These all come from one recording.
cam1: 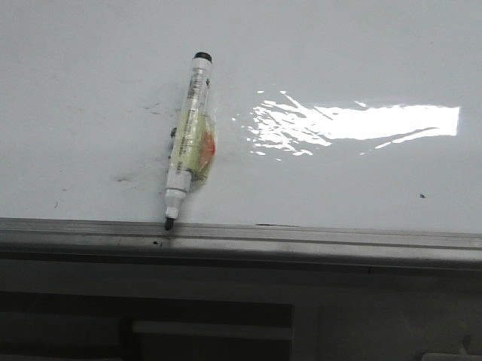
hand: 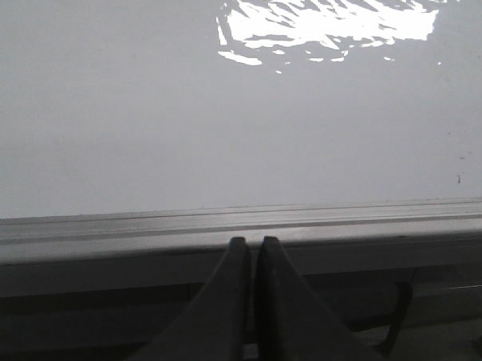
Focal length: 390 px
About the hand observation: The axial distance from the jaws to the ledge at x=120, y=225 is 2.4 inches.
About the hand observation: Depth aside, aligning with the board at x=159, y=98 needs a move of 1.8 inches left and 1.1 inches up.
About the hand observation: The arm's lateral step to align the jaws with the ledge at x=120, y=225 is 2.4 inches left.
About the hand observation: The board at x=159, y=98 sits 7.8 inches from the camera.
